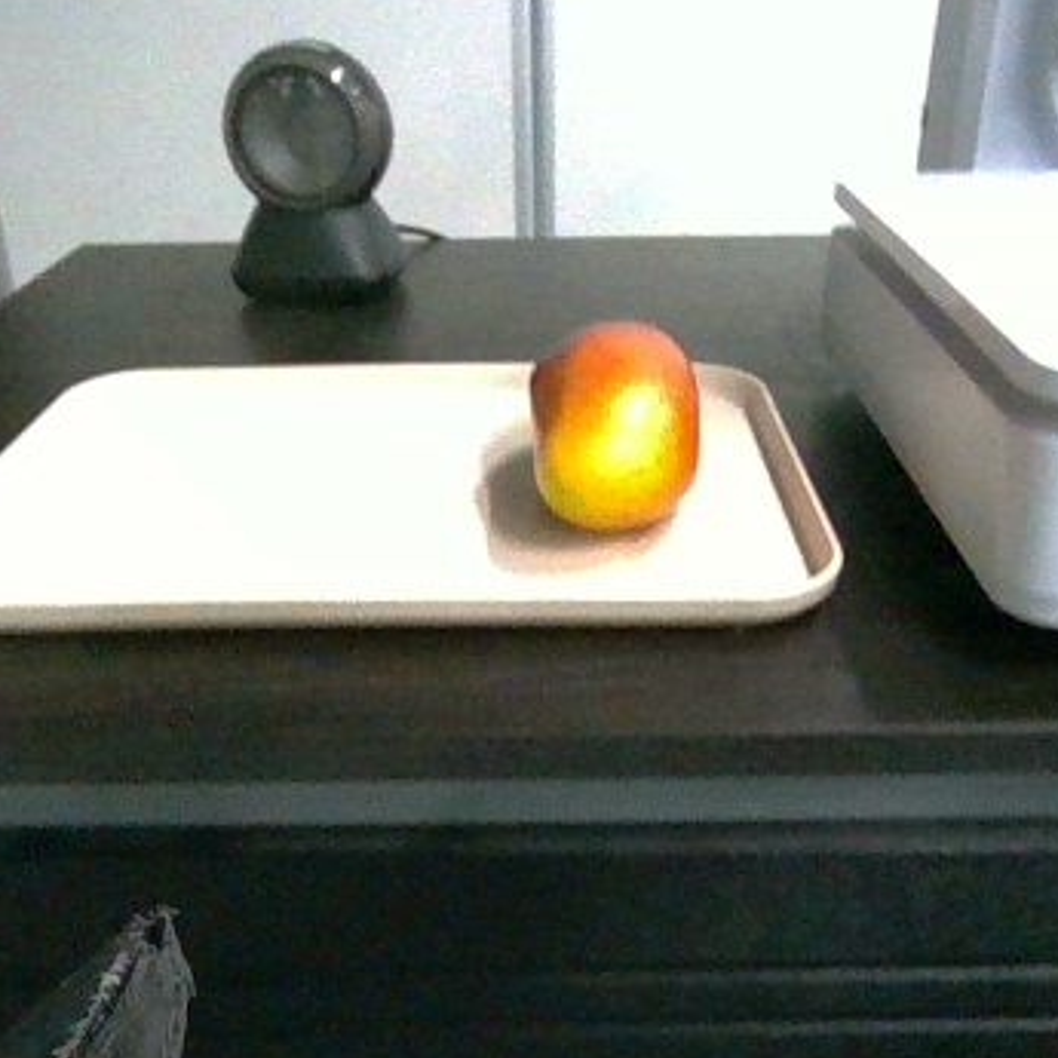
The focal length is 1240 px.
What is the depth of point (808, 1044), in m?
0.375
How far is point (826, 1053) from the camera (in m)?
0.376
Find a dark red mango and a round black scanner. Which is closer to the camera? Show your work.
Dark red mango: pixel (617, 424), depth ≈ 40.2 cm
Round black scanner: pixel (314, 173), depth ≈ 68.1 cm
Compare the depths: 40.2 < 68.1
Closer: dark red mango
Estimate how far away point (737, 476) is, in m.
0.467
